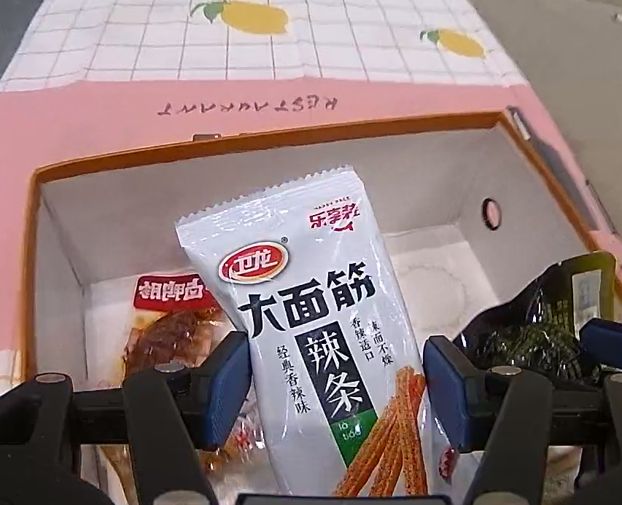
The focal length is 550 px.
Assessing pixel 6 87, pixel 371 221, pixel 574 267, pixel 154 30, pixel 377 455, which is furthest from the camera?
pixel 154 30

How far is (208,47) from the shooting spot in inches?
21.79

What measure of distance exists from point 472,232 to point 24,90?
0.454m

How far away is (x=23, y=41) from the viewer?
0.555m

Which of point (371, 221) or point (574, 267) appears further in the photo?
point (574, 267)

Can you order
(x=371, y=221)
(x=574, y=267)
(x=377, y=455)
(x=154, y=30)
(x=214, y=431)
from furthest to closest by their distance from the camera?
(x=154, y=30) > (x=574, y=267) > (x=371, y=221) > (x=377, y=455) > (x=214, y=431)

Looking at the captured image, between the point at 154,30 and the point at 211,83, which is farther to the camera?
the point at 154,30

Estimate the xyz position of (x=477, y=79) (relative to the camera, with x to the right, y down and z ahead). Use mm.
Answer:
(184, -191, 561)

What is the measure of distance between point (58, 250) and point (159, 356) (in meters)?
0.092

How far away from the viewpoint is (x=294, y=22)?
0.599 metres

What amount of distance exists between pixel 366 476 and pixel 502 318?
0.341ft

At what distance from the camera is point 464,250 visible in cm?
40.7

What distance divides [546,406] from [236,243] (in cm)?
10.1

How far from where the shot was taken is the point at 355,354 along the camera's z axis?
154 millimetres

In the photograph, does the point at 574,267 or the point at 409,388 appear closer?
the point at 409,388

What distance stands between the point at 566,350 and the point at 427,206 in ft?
0.684

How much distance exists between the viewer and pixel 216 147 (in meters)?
0.296

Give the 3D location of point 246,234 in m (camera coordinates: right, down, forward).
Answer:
(-0.019, -0.005, 0.161)

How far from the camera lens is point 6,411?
0.083 metres

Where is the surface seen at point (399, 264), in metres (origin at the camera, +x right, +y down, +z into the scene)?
(0.064, 0.009, 0.394)

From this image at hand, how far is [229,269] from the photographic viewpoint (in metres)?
0.158

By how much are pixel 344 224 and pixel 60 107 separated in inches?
16.68

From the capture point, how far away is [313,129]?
12.01 inches
